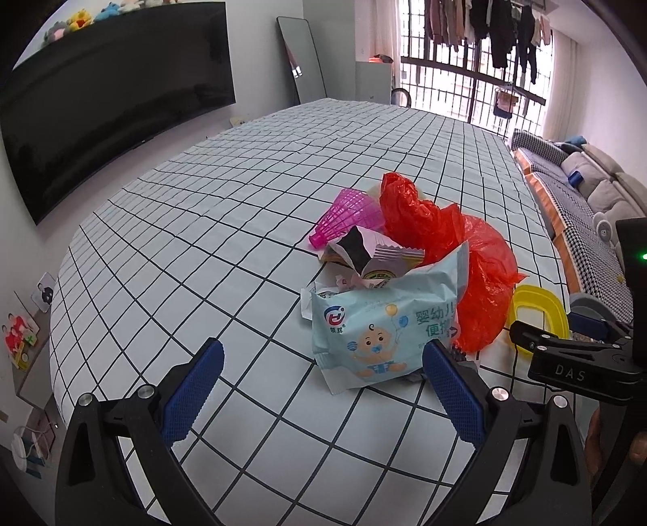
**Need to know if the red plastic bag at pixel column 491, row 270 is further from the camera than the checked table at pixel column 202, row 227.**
no

